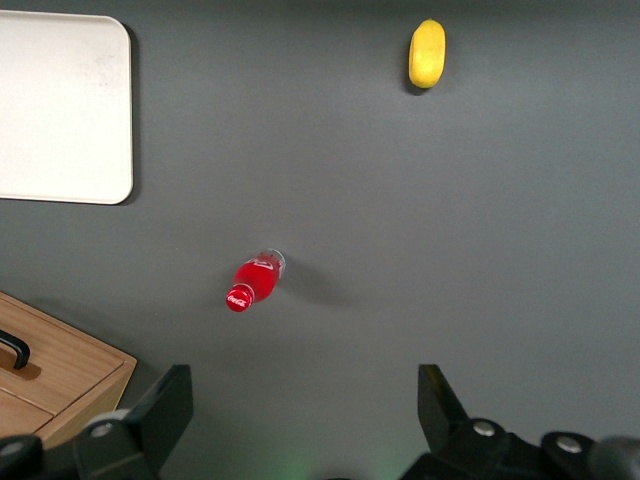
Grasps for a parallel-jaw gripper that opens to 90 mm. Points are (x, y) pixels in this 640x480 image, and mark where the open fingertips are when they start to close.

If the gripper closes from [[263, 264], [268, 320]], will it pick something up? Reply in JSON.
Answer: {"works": false, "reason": "slips"}

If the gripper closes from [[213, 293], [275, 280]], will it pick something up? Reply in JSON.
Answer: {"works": true}

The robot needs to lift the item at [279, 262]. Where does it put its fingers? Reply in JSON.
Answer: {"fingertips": [[229, 279], [262, 306]]}

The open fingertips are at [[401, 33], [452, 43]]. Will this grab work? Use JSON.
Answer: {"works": true}

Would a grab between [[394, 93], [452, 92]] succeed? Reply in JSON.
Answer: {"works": false, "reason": "slips"}

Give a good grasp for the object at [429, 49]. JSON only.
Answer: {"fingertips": [[401, 55], [447, 56]]}

